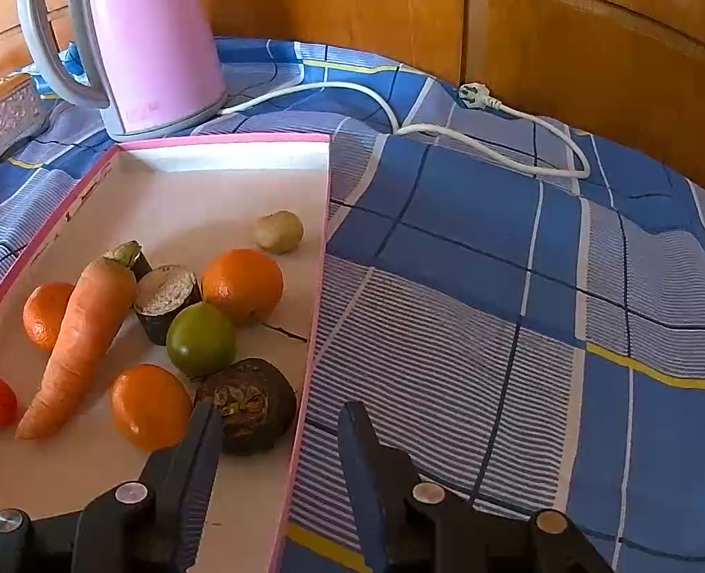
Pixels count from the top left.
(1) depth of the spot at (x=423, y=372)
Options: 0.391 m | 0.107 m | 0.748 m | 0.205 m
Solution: 0.205 m
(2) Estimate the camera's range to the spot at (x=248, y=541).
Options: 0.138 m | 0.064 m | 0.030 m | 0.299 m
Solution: 0.138 m
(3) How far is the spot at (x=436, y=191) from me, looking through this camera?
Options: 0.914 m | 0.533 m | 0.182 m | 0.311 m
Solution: 0.311 m
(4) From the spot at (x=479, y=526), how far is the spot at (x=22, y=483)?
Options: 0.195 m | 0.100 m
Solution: 0.195 m
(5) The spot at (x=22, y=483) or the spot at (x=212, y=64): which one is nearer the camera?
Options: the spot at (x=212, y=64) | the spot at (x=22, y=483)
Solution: the spot at (x=22, y=483)
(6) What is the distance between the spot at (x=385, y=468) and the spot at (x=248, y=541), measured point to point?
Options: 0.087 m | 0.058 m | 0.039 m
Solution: 0.087 m
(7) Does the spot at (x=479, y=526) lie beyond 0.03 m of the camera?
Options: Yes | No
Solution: Yes
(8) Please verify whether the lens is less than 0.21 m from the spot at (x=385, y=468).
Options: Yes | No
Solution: Yes
